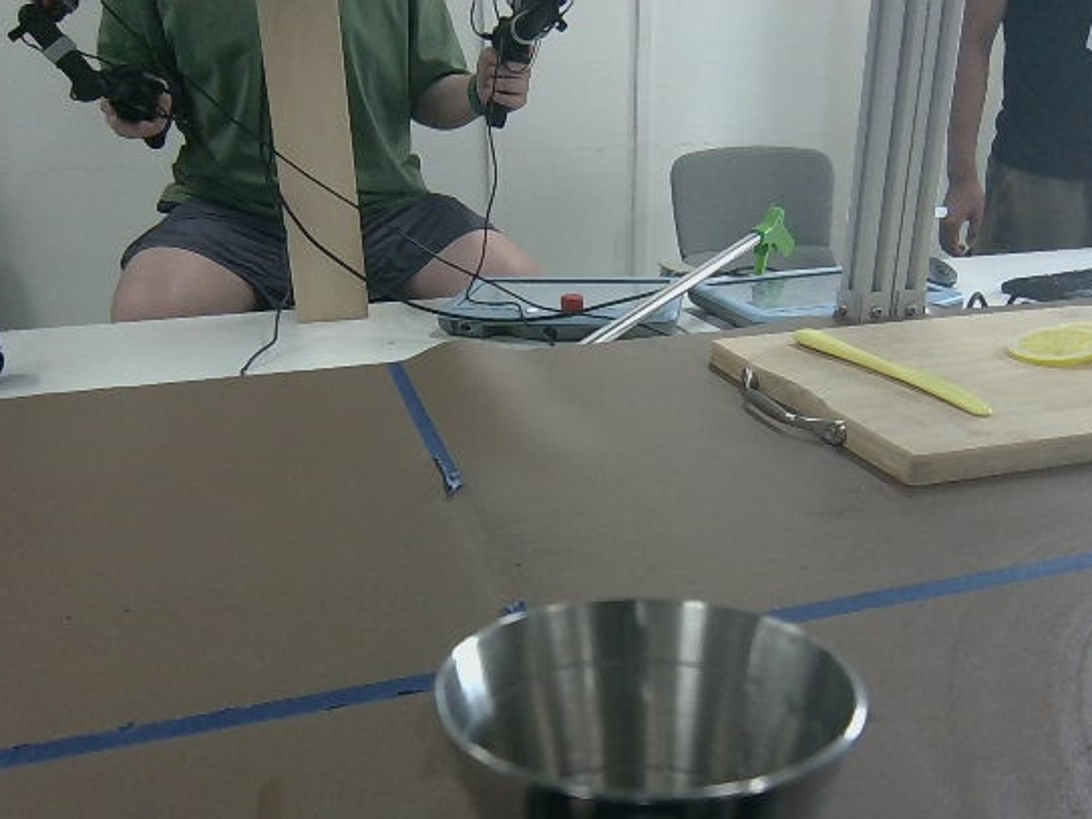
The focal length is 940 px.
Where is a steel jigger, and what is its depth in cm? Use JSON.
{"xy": [650, 743], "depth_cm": 21.6}
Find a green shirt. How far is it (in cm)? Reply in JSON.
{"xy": [383, 101], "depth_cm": 155.7}
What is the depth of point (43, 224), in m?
2.187
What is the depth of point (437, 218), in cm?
152.9
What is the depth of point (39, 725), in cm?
30.0
